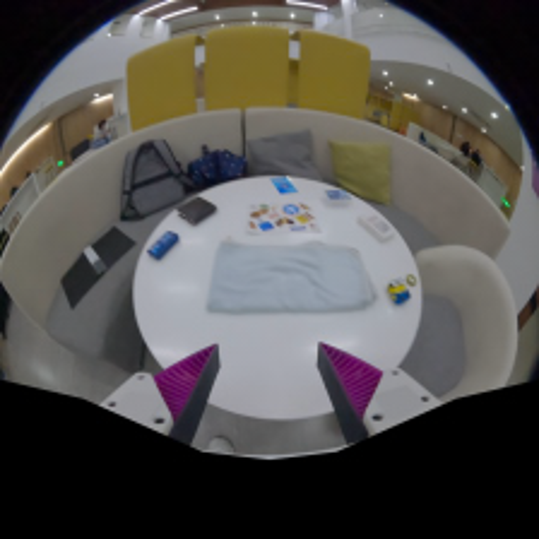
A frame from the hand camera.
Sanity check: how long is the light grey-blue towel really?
~37.0 cm

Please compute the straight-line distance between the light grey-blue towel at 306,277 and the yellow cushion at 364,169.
~102.7 cm

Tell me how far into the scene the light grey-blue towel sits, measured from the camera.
~47.8 cm

